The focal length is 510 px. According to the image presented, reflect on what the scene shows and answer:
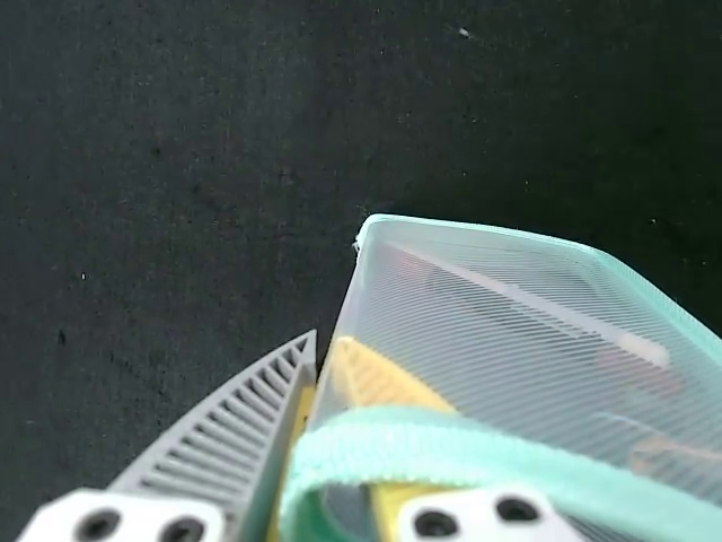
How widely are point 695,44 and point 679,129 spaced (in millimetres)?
36

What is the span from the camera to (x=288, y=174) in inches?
9.41

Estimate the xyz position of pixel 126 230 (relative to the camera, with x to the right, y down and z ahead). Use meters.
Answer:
(-0.107, -0.016, 0.248)

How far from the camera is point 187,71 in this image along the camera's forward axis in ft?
0.767

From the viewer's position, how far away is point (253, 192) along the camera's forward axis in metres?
0.241

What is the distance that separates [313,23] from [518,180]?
4.53 inches

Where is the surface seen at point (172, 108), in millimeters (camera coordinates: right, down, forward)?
(-81, -72, 237)

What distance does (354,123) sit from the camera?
233 millimetres

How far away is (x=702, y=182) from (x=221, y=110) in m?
0.218

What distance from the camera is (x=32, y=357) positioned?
261 millimetres

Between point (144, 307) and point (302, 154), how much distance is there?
109 millimetres

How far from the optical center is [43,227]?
0.250m

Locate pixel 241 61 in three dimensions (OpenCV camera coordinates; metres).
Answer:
(-0.048, -0.092, 0.232)

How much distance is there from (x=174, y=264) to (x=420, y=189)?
12.3 cm

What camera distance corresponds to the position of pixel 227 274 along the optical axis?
0.816ft

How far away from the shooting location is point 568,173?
231mm

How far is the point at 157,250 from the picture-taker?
24.9 cm

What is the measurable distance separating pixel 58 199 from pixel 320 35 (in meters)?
0.146
